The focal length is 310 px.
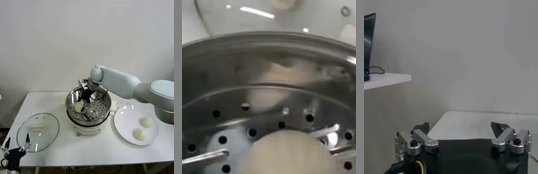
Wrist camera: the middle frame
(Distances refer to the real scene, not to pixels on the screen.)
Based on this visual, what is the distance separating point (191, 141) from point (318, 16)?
0.30m

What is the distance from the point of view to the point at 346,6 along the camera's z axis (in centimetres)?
47.8

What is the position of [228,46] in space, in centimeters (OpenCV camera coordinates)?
(-2.5, -2.5, 19.4)

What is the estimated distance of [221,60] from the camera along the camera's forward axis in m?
0.20

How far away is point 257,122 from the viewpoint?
0.825 feet

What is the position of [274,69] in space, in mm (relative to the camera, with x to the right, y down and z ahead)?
(4, -13, 235)

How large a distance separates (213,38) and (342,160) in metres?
0.14

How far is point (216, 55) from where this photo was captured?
7.73 inches

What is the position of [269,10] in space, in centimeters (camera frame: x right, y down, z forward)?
(0.1, -11.2, 46.7)

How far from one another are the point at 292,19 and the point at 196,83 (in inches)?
10.43

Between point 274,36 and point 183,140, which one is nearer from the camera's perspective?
point 274,36

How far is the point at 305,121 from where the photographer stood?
10.00 inches

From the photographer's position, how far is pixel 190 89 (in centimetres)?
23.5

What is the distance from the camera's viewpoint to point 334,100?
0.824 feet

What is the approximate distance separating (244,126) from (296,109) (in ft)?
0.15

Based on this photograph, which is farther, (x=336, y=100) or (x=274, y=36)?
(x=336, y=100)

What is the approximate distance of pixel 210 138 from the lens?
244 mm

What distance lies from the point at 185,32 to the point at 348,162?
30.7cm

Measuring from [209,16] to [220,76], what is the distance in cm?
24.8

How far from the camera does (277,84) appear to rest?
25.1 centimetres
